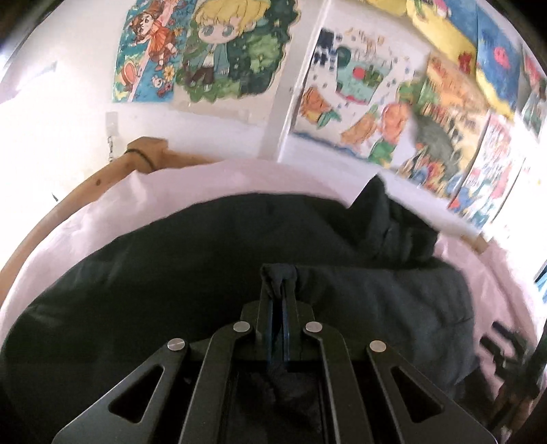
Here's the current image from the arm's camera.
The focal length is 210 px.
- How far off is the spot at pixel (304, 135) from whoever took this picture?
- Roughly 44.3 cm
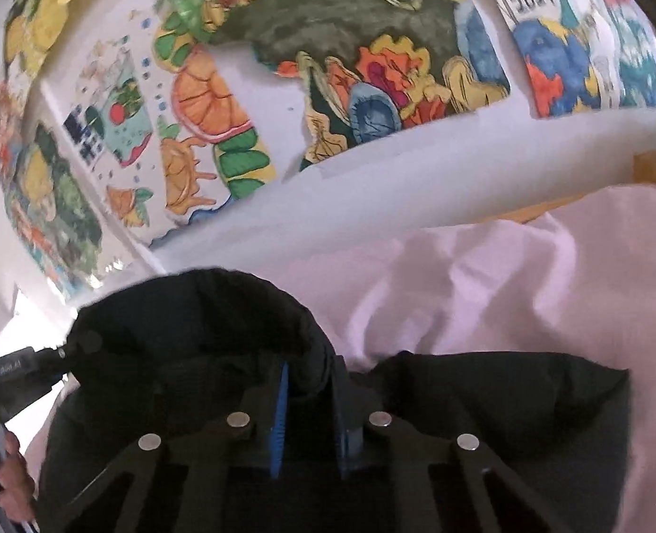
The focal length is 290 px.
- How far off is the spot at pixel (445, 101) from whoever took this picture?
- Roughly 22.7 cm
